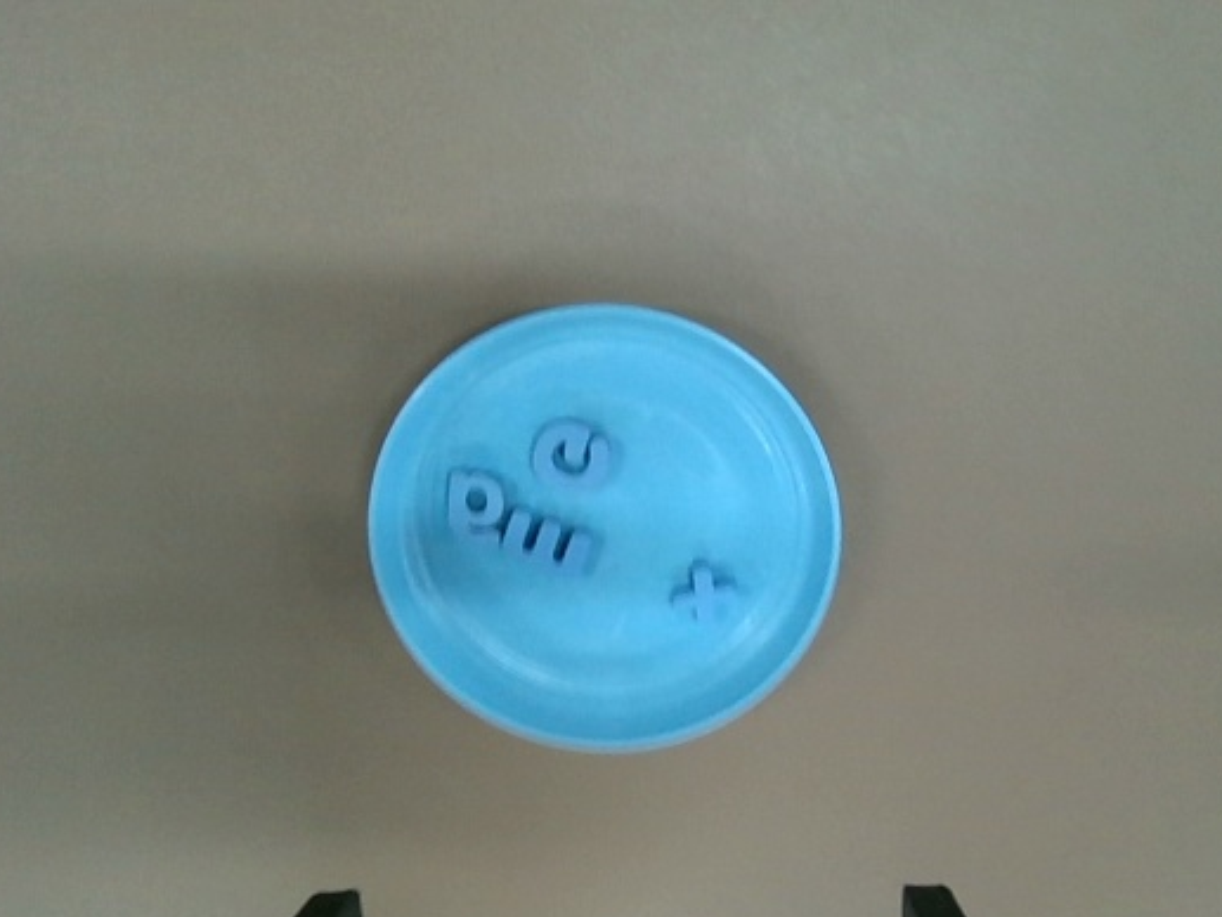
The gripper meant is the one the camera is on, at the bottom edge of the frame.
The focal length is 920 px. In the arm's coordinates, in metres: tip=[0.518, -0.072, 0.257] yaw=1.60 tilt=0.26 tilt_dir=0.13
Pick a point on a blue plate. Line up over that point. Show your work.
Blue plate: pixel (606, 506)
Where the gripper would land: (645, 500)
Gap right in the image: about -0.018 m
Gap up in the image: about -0.002 m
Image right, in the arm's axes = (cos(yaw), sin(yaw)) = (cos(1.60), sin(1.60)) = (-0.029, 1.000)
Image up, in the arm's axes = (-sin(yaw), cos(yaw)) = (-1.000, -0.029)
Move = gap right * image right + gap up * image up = -0.018 * (-0.029, 1.000) + (-0.002) * (-1.000, -0.029) = (0.003, -0.018) m
Target = tip + move = (0.518, -0.072) + (0.003, -0.018) = (0.521, -0.090) m
Length of the move = sqrt(0.003^2 + (-0.018)^2) = 0.018 m
Already lined up (within 0.02 m)? 0.018 < 0.02, so yes
